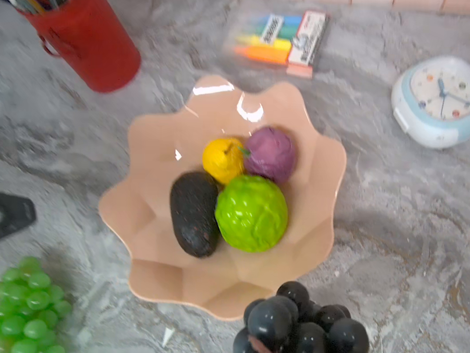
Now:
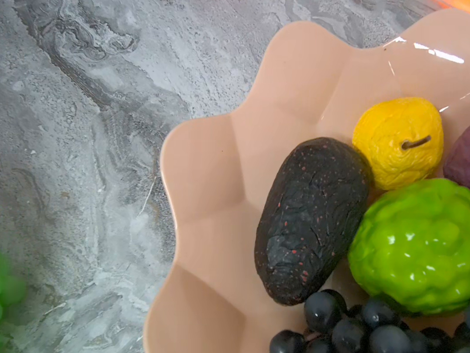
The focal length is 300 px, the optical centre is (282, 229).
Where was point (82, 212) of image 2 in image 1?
[73, 248]
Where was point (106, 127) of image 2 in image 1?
[71, 196]
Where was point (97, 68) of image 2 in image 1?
[53, 164]
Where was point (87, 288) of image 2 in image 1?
[91, 286]
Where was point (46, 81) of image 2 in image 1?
[23, 184]
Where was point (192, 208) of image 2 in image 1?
[130, 213]
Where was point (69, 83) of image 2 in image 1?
[39, 180]
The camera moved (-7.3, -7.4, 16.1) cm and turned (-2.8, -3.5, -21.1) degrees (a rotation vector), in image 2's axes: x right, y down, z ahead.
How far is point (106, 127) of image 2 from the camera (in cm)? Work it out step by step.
Same point in image 1: (71, 196)
Lens distortion: small, but non-square pixels can throw off triangulation
Estimated depth ≈ 24.7 cm
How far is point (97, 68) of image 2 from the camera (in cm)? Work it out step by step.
Same point in image 1: (53, 164)
Lens distortion: small, but non-square pixels can throw off triangulation
Estimated depth ≈ 26.6 cm
